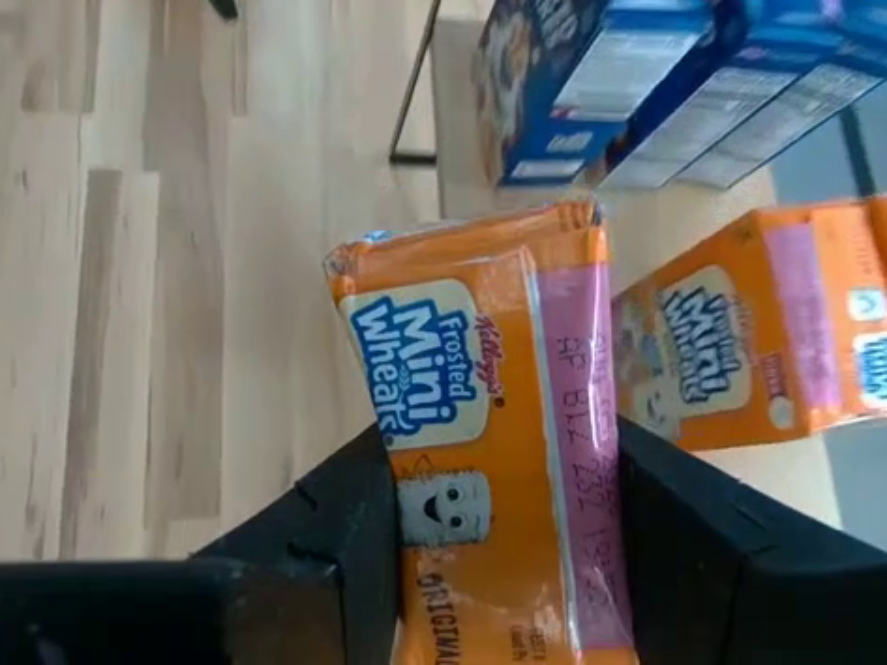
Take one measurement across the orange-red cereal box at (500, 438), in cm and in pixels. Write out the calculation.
Real span ~ 3.2 cm
Edges: (388, 446), (616, 431)
Apparent span = sqrt((616 - 388)**2 + (446 - 431)**2) = 228 px
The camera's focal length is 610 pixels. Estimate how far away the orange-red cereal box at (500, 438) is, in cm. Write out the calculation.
Distance = focal length * real span / apparent span = 610 * 3.2 / 228 = 8.6 cm
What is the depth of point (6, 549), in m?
0.342
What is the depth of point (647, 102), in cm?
25.9
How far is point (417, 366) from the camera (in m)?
0.083
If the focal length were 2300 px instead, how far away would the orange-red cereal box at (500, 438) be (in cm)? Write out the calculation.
Distance = focal length * real span / apparent span = 2300 * 3.2 / 228 = 32.3 cm
